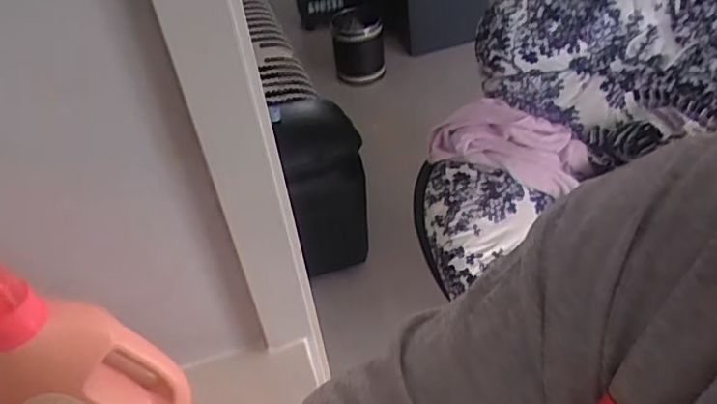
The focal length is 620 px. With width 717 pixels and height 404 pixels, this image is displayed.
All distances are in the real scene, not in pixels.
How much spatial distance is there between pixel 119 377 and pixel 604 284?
0.40 metres

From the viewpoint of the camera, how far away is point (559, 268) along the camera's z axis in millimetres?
274

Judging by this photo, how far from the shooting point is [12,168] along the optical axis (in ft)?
1.64

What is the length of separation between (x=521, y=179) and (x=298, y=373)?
0.84 m

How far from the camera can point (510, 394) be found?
0.28m

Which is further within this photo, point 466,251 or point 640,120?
point 640,120

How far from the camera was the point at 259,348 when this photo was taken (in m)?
0.64

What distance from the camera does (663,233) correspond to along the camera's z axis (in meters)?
0.24

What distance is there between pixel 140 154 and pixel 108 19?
12.9 cm

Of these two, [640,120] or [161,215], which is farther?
[640,120]

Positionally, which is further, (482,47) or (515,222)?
(482,47)

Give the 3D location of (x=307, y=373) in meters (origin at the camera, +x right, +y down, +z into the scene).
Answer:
(-0.054, 0.184, 0.669)

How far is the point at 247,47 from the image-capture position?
366 millimetres

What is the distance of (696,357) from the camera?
0.23 m

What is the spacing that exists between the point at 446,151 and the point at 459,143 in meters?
0.05

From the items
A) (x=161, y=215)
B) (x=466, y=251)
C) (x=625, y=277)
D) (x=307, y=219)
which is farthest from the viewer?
(x=307, y=219)

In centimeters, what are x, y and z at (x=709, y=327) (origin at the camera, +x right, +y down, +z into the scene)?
(12.7, 4.5, 22.7)

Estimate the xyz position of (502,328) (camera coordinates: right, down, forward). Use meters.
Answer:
(0.067, 0.059, 0.290)

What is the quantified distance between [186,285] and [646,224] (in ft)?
1.41

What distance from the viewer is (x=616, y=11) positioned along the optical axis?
4.814 feet

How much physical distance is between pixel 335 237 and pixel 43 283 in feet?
4.66

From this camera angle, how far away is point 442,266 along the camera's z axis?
1295 millimetres

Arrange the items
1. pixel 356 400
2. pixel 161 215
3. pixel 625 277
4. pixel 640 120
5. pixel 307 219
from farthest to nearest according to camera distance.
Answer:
pixel 307 219 > pixel 640 120 > pixel 161 215 > pixel 356 400 > pixel 625 277
